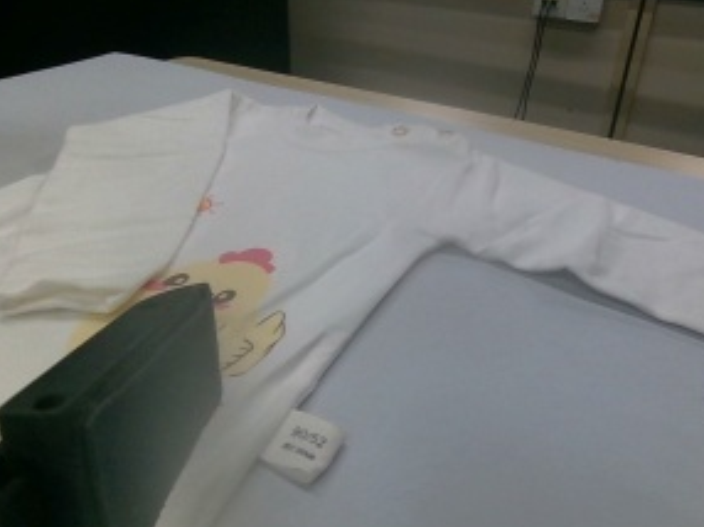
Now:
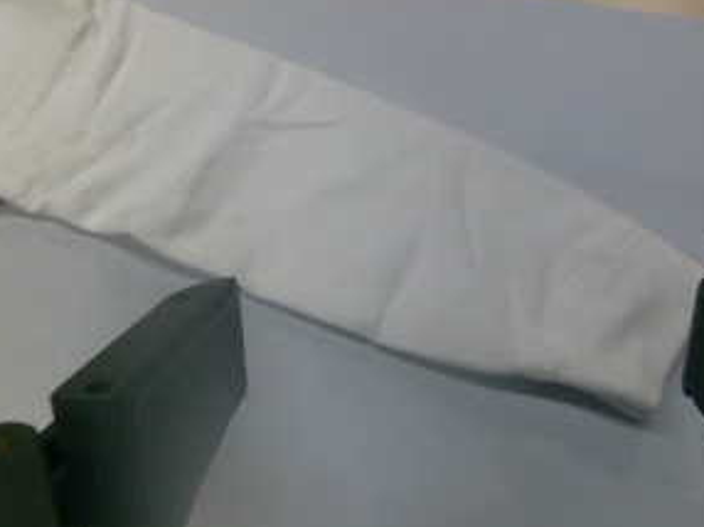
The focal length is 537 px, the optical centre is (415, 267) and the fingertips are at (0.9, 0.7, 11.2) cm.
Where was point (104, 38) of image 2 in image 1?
[483, 173]
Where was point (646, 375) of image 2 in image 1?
out of view
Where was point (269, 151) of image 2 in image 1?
[629, 246]
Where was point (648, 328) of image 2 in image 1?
out of view
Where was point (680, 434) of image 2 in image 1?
out of view
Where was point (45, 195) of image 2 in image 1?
[483, 245]
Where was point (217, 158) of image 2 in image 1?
[602, 241]
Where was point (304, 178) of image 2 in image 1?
[663, 263]
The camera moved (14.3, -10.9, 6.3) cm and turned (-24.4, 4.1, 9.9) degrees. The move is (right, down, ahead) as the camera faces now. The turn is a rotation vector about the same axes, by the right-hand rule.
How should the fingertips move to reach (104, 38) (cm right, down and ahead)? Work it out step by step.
Match in image 1: (483, 173)
Lens distortion: small
With the camera's turn undone = (483, 173) rotated by (24.4, -4.1, -9.9) degrees = (410, -107)
Parallax in x = 410 − 104 = 306 px
Pixels from centre = 410 − 415 = -5 px
Depth = (focal length × move right − pixels from centre × move ahead) ÷ parallax = (537 × 14.3 − (-5) × 6.3) ÷ 306 = (7679.1 − (-31.5)) ÷ 306 = 7710.6 ÷ 306 = 25.2 cm
Right of the camera ≈ -14.7 cm
Down from the camera ≈ -10.9 cm
Offset = (right, down, depth) − fingertips = (-14.7, -10.9, 25.2) − (0.9, 0.7, 11.2) = (-15.6, -11.6, 14.0) cm
Between the fingers? no
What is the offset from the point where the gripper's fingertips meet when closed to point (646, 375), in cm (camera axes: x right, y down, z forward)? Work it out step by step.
Match in image 1: out of view, so can't triangulate
Depth by eye ≈ 15.5 cm
Right of the camera = (x − centre x) × depth ÷ focal length = (646 − 415) × 15.5 ÷ 537 = 6.7 cm
Down from the camera = (y − centre y) × depth ÷ focal length = (375 − 267) × 15.5 ÷ 537 = 3.1 cm
Offset = (right, down, depth) − fingertips = (6.7, 3.1, 15.5) − (0.9, 0.7, 11.2) = (5.8, 2.4, 4.3) cm
Between the fingers? no
